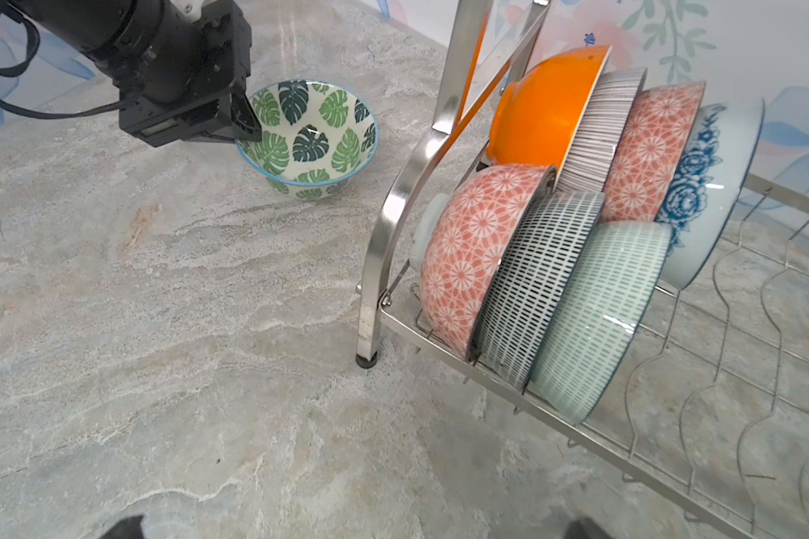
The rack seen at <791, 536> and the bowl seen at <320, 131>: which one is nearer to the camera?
the rack
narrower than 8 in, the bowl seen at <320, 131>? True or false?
true
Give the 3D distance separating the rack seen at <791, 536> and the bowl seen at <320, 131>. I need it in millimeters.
456 mm
